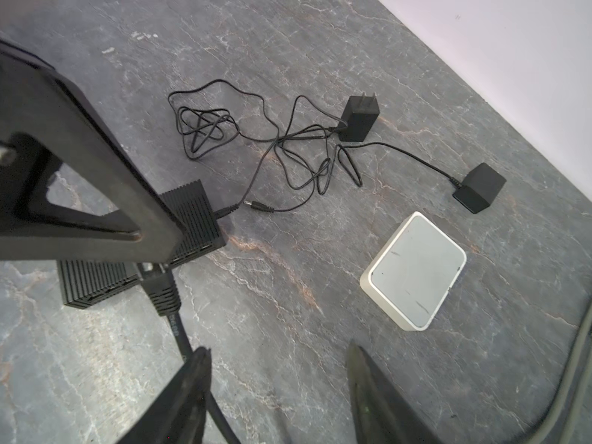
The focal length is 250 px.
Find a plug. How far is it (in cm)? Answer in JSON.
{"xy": [361, 113], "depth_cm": 29.9}
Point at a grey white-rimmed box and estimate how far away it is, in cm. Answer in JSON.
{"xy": [408, 279], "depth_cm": 25.4}
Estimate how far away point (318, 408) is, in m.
0.22
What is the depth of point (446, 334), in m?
0.26
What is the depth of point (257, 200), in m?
0.29
